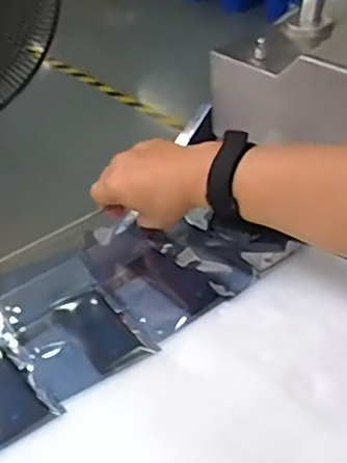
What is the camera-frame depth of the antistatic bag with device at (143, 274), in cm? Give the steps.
Edges: (102, 227), (180, 328)
Real size across the view ≈ 12.2 cm
Size in pixels = √((180 − 102)² + (328 − 227)²) = 128 px
Focal length ≈ 620 px
Distance = focal length × real size ÷ size in pixels = 620 × 12.2 ÷ 128 = 59.1 cm
